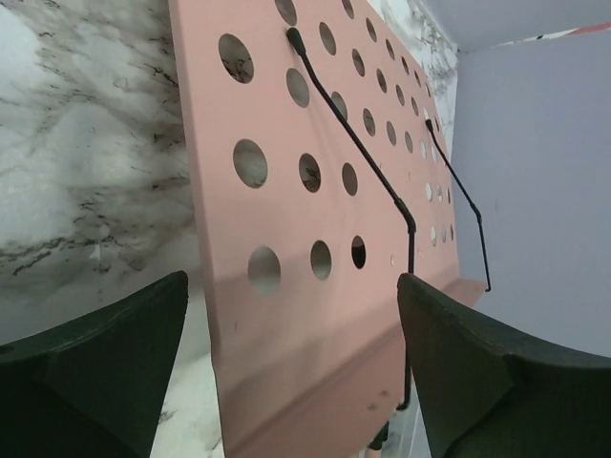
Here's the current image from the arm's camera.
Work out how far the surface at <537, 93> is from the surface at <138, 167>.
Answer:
633 millimeters
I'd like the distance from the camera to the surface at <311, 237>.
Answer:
179 millimeters
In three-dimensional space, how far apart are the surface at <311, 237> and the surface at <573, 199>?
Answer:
562 millimeters
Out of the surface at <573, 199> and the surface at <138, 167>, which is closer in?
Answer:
the surface at <138, 167>
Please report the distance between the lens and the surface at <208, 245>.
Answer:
125 millimeters
